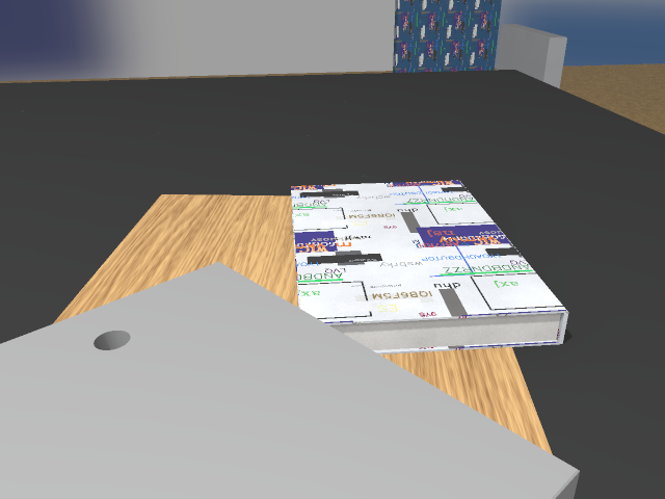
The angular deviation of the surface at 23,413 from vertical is 90°.
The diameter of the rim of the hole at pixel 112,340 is 1.2 cm.
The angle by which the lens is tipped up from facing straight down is 64°.
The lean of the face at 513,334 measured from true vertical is 0°.
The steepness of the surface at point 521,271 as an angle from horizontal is 0°.
